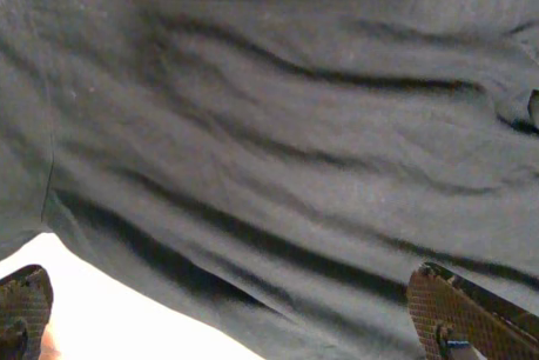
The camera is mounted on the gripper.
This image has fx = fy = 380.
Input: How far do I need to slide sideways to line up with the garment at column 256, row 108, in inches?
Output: 0.6 in right
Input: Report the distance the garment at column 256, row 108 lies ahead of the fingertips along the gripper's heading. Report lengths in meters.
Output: 0.152 m
